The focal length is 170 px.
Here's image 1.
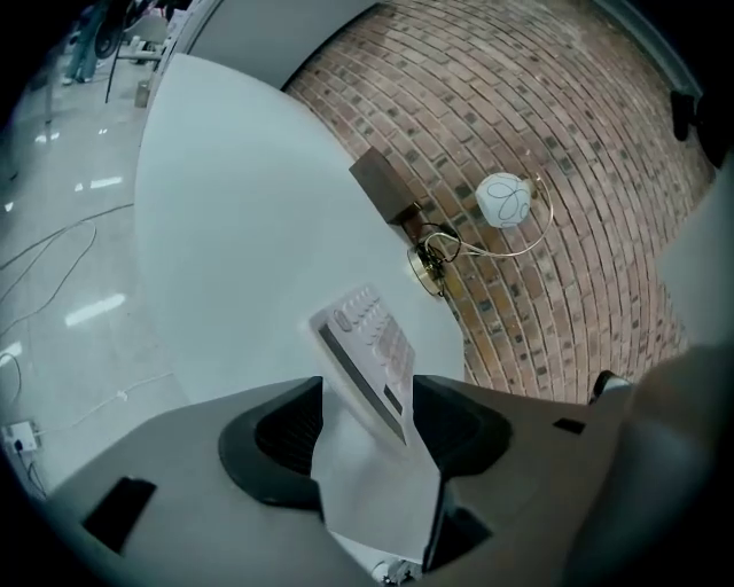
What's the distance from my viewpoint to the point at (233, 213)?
approximately 12.8 cm
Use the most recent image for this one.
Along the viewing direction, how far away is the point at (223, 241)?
approximately 11.2 cm
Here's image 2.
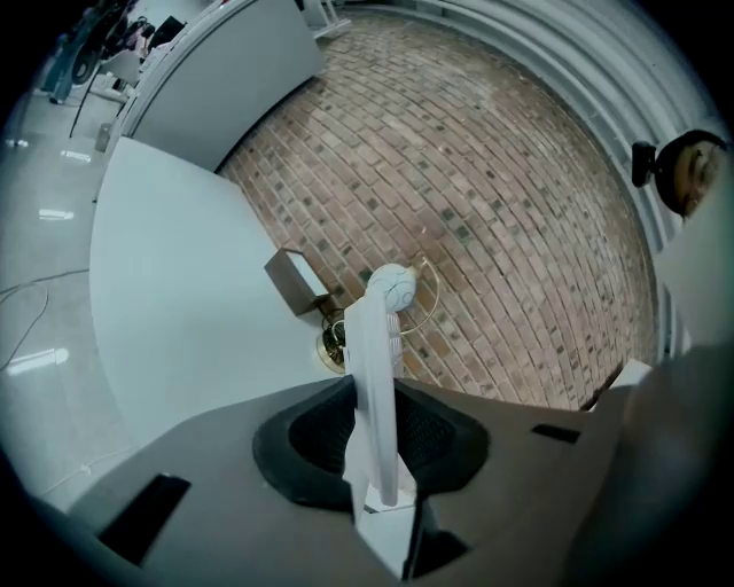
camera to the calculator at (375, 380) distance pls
approximately 7.8 cm
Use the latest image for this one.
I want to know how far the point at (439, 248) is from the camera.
approximately 55.0 cm
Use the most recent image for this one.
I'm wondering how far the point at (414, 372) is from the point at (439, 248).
approximately 45.7 cm
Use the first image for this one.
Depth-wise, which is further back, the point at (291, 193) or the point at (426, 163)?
the point at (426, 163)
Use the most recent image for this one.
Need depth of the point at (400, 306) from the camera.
approximately 45.3 cm
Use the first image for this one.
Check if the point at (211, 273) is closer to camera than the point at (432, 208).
yes
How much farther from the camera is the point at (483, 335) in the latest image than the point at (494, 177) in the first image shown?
25.0 cm
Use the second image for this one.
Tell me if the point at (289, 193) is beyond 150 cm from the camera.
no
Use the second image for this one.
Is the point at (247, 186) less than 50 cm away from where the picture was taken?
no
